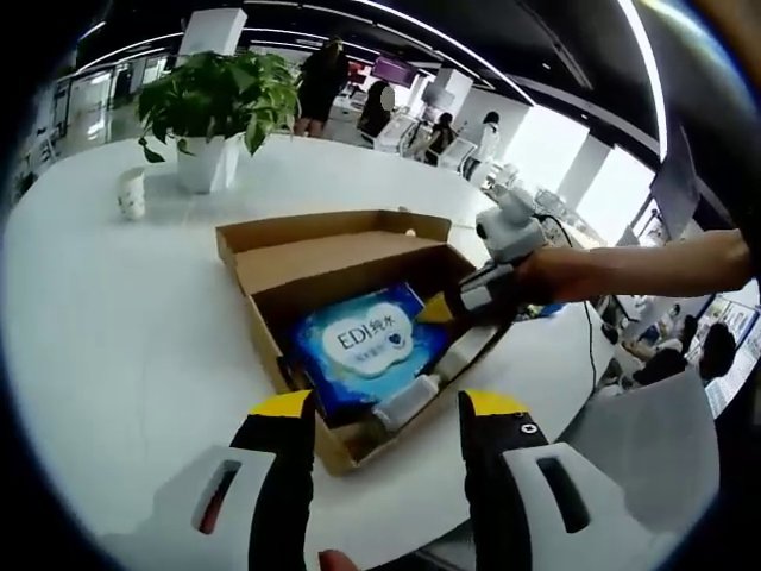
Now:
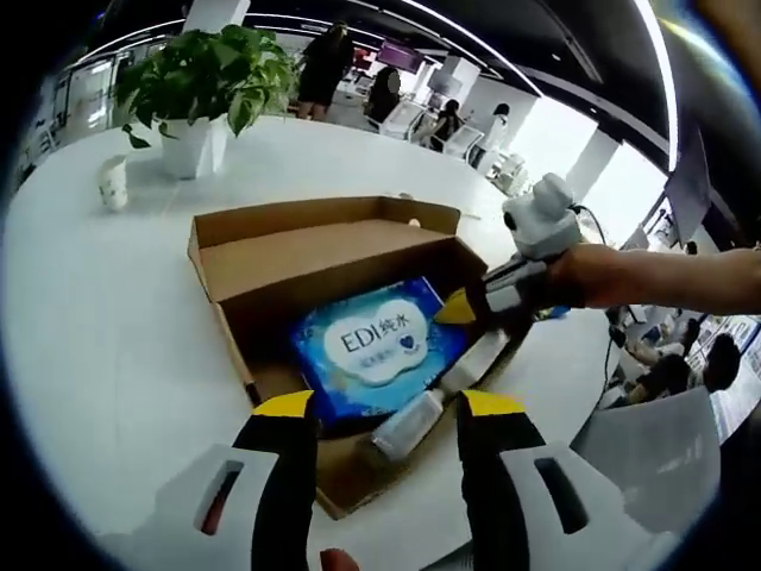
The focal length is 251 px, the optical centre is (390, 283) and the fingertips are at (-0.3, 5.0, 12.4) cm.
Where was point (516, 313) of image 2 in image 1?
[490, 310]
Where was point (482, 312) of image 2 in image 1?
[458, 311]
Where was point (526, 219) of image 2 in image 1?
[494, 228]
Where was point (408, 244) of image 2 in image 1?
[401, 251]
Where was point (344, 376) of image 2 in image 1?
[342, 370]
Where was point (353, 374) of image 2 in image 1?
[350, 368]
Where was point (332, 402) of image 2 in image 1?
[334, 390]
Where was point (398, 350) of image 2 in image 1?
[388, 346]
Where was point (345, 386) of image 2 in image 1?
[344, 378]
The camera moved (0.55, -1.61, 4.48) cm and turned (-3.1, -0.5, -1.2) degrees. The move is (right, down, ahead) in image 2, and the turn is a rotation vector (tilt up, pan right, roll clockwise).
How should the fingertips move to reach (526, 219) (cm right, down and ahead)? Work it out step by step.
Same point in image 1: (494, 228)
Lens distortion: too large to triangulate
Depth by eye ~ 21.7 cm
Right of the camera ~ 13.5 cm
Down from the camera ~ -6.3 cm
From the fingertips = (right, down, depth) - fingertips = (13.5, -6.3, 21.7) - (-0.3, 5.0, 12.4) = (13.8, -11.3, 9.3) cm
Between the fingers? no
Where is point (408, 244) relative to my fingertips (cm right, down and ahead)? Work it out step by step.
Same point in image 1: (401, 251)
Lens distortion: small
With the camera's turn undone = (401, 251) rotated by (3.1, 0.5, 1.2) degrees = (404, 237)
Disparity in y = 237 - 244 = -7 px, too small to triangulate
Depth by eye ~ 27.5 cm
Right of the camera = (x - centre x) * depth / focal length = (408 - 390) * 27.5 / 251 = 2.0 cm
Down from the camera = (y - centre y) * depth / focal length = (244 - 283) * 27.5 / 251 = -4.3 cm
From the fingertips = (right, down, depth) - fingertips = (2.0, -4.3, 27.5) - (-0.3, 5.0, 12.4) = (2.3, -9.3, 15.1) cm
Between the fingers? no
